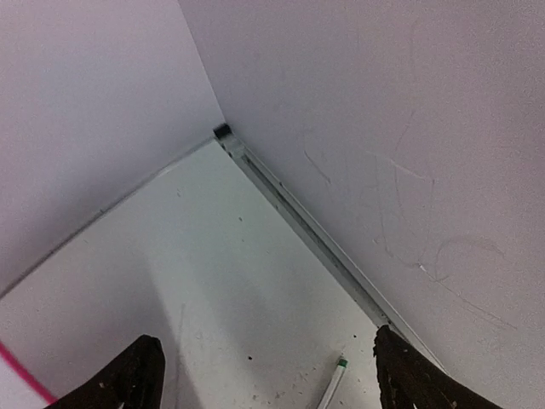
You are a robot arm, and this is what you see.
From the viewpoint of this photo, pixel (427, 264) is 0.21 meters away.
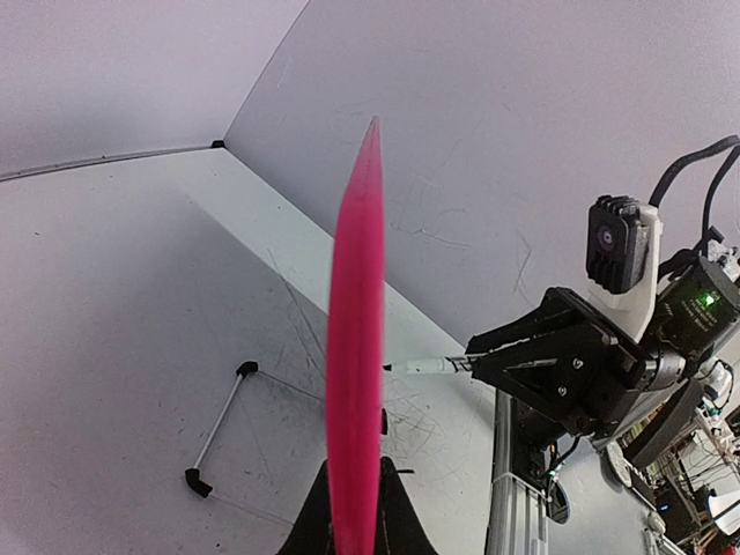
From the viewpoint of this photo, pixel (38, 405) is 0.22 meters away.
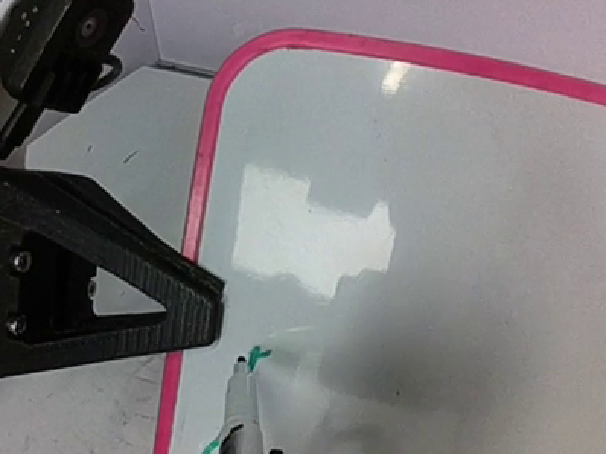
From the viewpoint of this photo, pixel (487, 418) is 0.13 meters away.
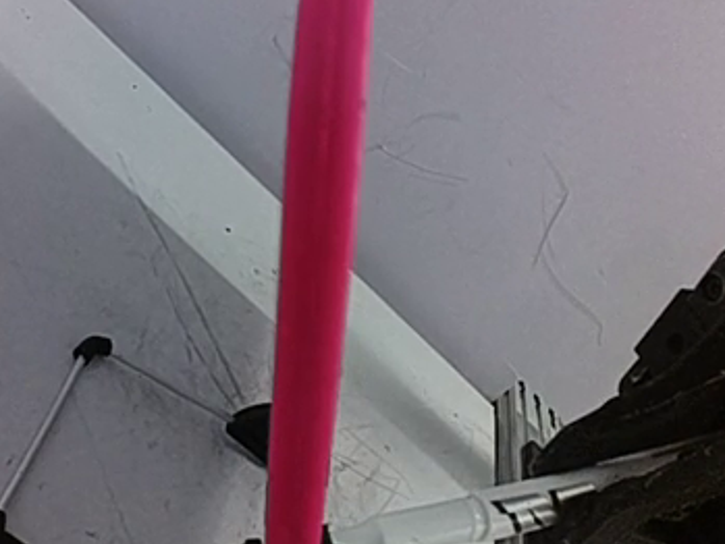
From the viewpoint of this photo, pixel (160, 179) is 0.57 meters away.
